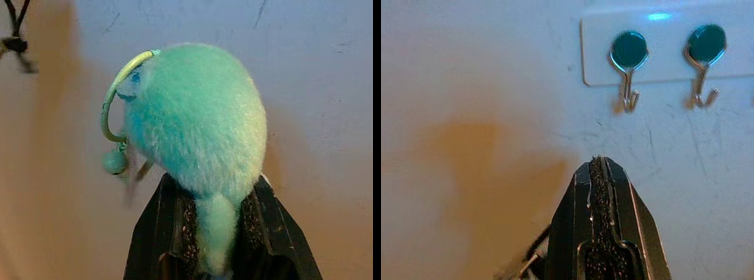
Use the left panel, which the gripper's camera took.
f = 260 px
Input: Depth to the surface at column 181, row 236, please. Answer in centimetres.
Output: 6.8 centimetres
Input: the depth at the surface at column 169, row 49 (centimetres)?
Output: 8.8 centimetres
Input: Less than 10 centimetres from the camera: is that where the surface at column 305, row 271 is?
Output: yes
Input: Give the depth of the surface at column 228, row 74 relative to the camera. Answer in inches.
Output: 3.2 inches
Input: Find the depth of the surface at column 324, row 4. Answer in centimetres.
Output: 15.2 centimetres
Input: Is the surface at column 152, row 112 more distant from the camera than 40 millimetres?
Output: yes
